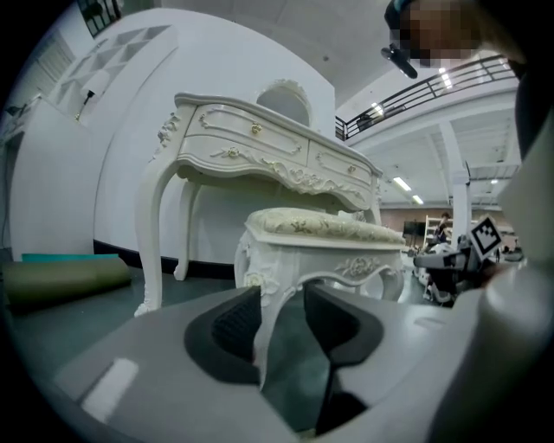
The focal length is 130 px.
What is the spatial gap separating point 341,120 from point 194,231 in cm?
438.0

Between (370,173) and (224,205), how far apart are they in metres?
0.771

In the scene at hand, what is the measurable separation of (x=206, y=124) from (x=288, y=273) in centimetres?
41.1

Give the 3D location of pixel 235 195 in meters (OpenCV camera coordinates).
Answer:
(-0.254, -0.153, 0.723)

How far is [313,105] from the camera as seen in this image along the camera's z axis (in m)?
0.878

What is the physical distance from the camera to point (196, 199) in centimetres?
65.0

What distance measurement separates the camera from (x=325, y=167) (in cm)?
45.4

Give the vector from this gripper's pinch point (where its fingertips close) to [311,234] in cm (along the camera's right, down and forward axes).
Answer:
(2.9, -3.7, 4.3)

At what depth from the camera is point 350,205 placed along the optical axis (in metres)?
0.511

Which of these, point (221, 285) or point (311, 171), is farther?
point (221, 285)

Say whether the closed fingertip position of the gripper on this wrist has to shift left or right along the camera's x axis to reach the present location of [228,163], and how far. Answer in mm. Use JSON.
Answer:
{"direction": "left", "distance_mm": 143}

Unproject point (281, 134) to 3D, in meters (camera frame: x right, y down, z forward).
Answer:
(0.006, -0.288, 0.384)

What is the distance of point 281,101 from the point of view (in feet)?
2.666

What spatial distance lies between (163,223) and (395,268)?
38.71 inches

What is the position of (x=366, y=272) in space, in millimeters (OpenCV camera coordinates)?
(150, 89, 194)

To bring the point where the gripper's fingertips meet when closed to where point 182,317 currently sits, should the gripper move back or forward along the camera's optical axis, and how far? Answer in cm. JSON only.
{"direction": "back", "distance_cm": 6.6}

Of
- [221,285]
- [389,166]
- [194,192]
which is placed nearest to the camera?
[194,192]

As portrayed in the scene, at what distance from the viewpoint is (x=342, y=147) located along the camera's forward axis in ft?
1.504

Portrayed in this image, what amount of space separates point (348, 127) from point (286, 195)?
397.9cm

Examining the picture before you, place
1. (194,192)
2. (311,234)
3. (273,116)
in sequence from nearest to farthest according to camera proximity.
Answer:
(311,234)
(273,116)
(194,192)

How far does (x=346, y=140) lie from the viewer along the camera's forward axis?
113.93 inches

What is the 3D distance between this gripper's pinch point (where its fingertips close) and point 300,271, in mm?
46

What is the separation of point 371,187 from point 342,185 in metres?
0.218

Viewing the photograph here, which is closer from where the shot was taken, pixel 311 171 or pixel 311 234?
pixel 311 234

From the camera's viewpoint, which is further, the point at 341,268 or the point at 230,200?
the point at 230,200

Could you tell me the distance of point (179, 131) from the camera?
0.891 feet

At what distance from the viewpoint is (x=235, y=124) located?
0.310 meters
